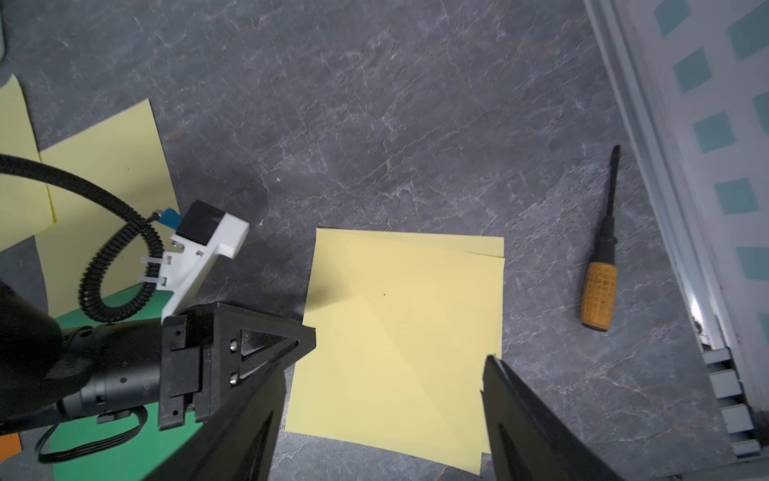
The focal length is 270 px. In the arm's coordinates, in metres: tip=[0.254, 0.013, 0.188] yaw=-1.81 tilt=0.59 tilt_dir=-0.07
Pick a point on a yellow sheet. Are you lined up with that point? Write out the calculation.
Yellow sheet: at (404, 308)
Going straight down, the gripper lands at: (400, 308)
Offset right in the picture ≈ 0.005 m
Offset up in the picture ≈ 0.000 m
Picture right, in the arm's axes = (cos(yaw), sin(yaw)) = (cos(-1.81), sin(-1.81)) = (-0.237, -0.972)
Picture up, in the arm's axes = (-sin(yaw), cos(yaw)) = (0.972, -0.237)
Move = offset right · picture right + offset up · picture up = 0.005 · (-0.237, -0.972) + 0.000 · (0.972, -0.237) = (-0.001, -0.005) m
Target = tip + move = (0.254, 0.013) + (-0.001, -0.005) = (0.253, 0.008) m
Length of the move = √((-0.001)² + (-0.005)²) = 0.005 m
Lined up (within 0.02 m)? 0.005 < 0.02, so yes
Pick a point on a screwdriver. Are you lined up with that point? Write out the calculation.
Screwdriver: at (599, 294)
Going straight down, the gripper lands at: (400, 308)
Offset right in the picture ≈ 0.176 m
Offset up in the picture ≈ 0.017 m
Picture right, in the arm's axes = (cos(yaw), sin(yaw)) = (cos(-1.81), sin(-1.81)) = (-0.237, -0.972)
Picture up, in the arm's axes = (-sin(yaw), cos(yaw)) = (0.972, -0.237)
Move = offset right · picture right + offset up · picture up = 0.176 · (-0.237, -0.972) + 0.017 · (0.972, -0.237) = (-0.025, -0.175) m
Target = tip + move = (0.254, 0.013) + (-0.025, -0.175) = (0.229, -0.162) m
Length of the move = √((-0.025)² + (-0.175)²) = 0.177 m
Lined up (within 0.02 m)? 0.177 ≥ 0.02, so no
